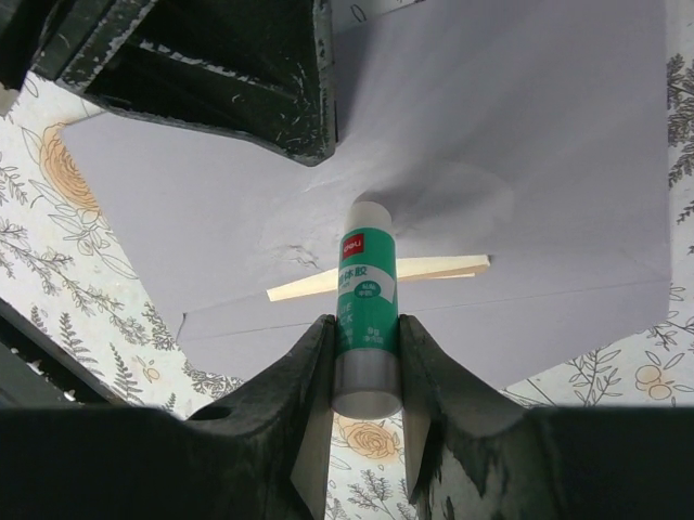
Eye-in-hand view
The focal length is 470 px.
1. Which would the camera see as farther away: the point at column 161, row 232 or the point at column 209, row 365?
Checking the point at column 161, row 232 against the point at column 209, row 365, the farther from the camera turns out to be the point at column 209, row 365.
2. How far back from the lens is the point at column 426, row 420? (Unit: cm)
Relative to the camera, the point at column 426, row 420 sits at a depth of 7.8 cm.
3. Please tell me the depth of the point at column 303, row 450 as seen from the camera. (Unit: cm)
The distance between the lens and the point at column 303, row 450 is 7.7 cm.
4. How far does the point at column 357, row 379 lie from the point of view of this shot? (Unit: cm)
The point at column 357, row 379 sits 12.2 cm from the camera.
